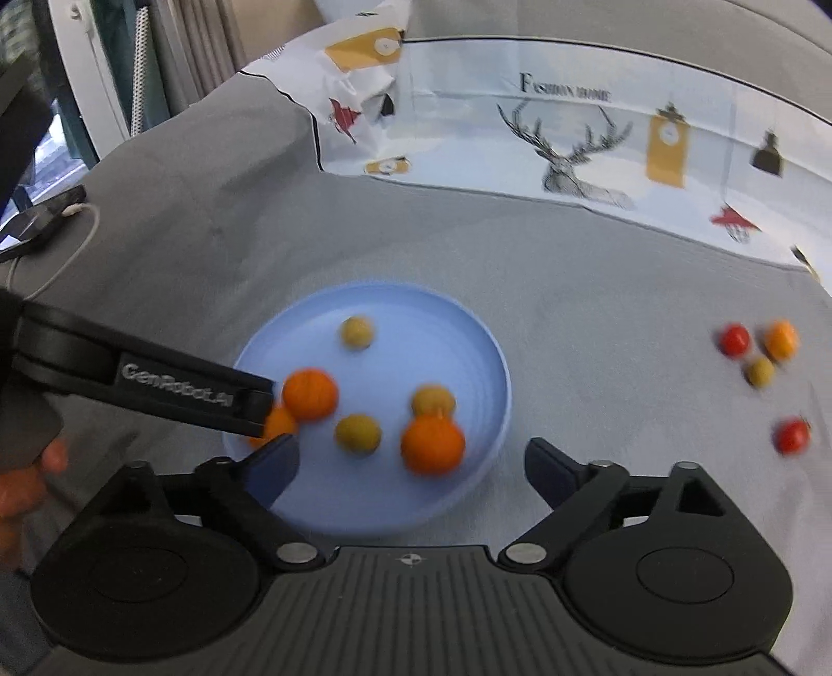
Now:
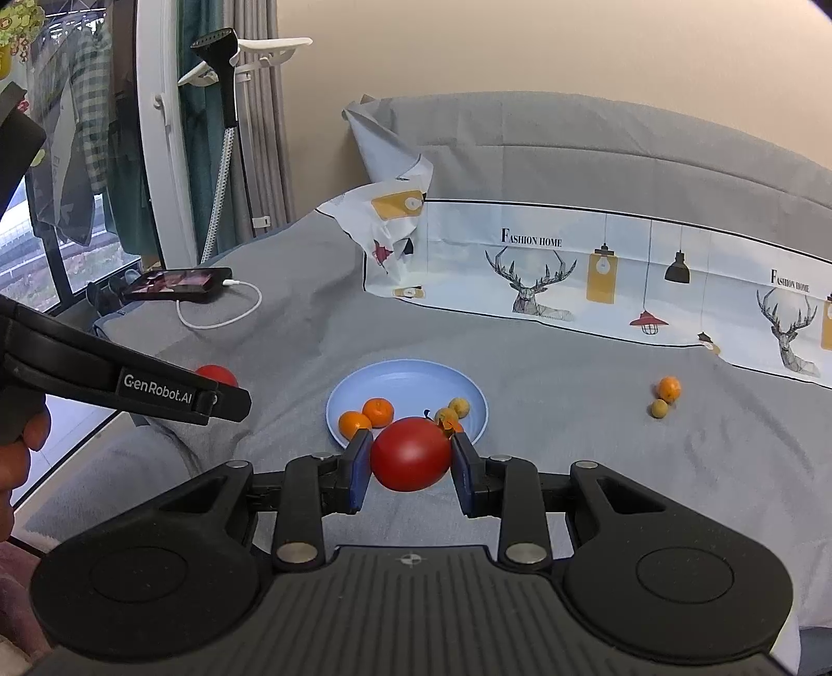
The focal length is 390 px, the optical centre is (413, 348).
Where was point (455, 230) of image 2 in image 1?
[452, 78]
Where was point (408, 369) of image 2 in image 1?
[371, 299]
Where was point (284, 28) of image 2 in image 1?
out of view
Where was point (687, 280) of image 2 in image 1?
[779, 172]
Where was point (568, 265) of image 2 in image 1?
[619, 129]
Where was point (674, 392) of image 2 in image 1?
[788, 347]
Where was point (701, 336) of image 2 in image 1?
[795, 252]
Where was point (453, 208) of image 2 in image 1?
[446, 48]
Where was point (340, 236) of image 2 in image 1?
[273, 100]
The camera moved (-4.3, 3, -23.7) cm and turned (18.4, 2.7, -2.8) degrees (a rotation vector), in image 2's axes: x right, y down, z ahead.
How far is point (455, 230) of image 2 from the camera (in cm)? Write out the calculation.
In image 1: (452, 78)
Lens distortion: too large to triangulate
Estimated depth ≈ 80.3 cm
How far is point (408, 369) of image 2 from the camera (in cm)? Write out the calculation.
In image 1: (371, 299)
Lens distortion: small
Without the rotation = (371, 299) rotated by (-18.4, -2.7, 2.8) degrees = (351, 423)
Shift in x = 351 - 408 = -57 px
Pixels from centre = 351 - 413 = -62 px
Depth = (focal length × move right - pixels from centre × move ahead) / shift = (390 × (-4.3) - (-62) × (-23.7)) / (-57) = (-1677 - 1469.4) / (-57) = -3146.4 / (-57) = 55.2 cm
